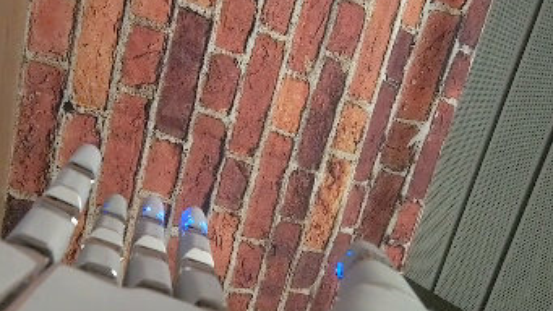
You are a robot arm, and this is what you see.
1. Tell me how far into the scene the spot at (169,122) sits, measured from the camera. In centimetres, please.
Its depth is about 58.3 cm.
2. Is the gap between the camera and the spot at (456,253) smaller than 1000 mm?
Nope
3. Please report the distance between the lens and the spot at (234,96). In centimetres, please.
Maybe 63.0 cm.
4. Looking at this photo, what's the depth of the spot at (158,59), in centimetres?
Estimated at 56.3 cm.
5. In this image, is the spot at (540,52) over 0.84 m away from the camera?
Yep
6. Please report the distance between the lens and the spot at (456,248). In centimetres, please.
Roughly 165.0 cm.
